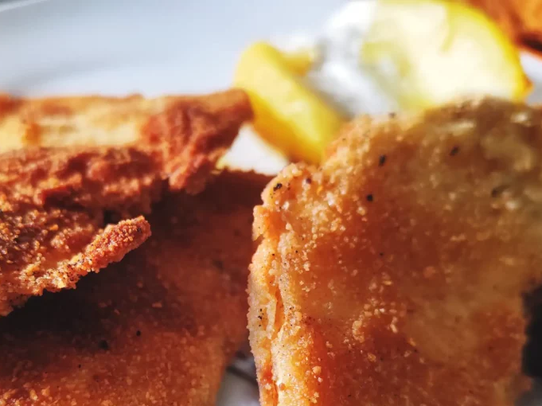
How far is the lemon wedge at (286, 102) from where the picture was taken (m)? Approximately 0.222 metres.
